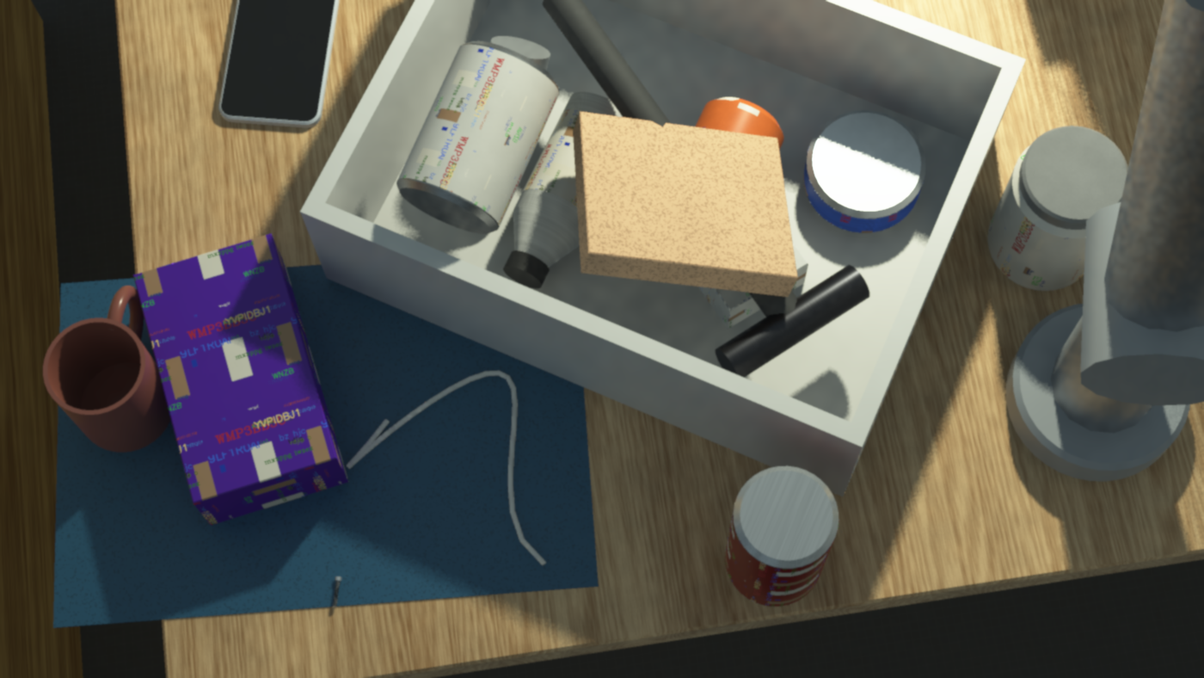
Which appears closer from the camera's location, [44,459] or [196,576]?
[196,576]

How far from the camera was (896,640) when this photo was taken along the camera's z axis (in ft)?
6.432

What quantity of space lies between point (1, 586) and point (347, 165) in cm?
64.0

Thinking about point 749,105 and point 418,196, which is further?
point 749,105

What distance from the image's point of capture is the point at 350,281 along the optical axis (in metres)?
1.392

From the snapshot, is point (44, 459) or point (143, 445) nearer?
point (143, 445)

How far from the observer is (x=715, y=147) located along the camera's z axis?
1.346 m

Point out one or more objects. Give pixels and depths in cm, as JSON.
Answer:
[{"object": "box", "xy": [682, 206], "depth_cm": 130.5}]

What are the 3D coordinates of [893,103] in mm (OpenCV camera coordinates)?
(214, -173, 1435)

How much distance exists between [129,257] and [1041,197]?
1.149m

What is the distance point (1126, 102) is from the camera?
1449mm

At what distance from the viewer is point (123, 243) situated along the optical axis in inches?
83.44

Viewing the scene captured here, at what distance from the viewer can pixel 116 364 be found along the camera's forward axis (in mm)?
1386

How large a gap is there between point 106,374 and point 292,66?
0.883 ft

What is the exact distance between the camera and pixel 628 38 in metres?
1.469

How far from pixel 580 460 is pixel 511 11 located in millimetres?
356

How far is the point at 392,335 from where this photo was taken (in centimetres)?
139.4

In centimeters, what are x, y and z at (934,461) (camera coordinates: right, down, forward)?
(23.1, 8.5, 135.8)
